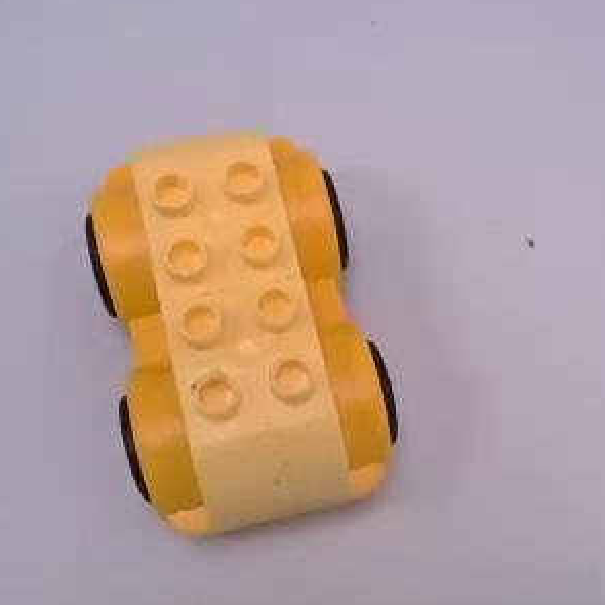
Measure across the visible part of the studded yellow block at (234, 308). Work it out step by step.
True size ~ 8.7 cm
Edges: (197, 141), (280, 517)
Apparent size = sqrt((280 - 197)**2 + (517 - 141)**2) = 385 px
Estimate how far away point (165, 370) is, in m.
0.175
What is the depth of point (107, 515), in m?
0.196
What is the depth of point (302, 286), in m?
0.176
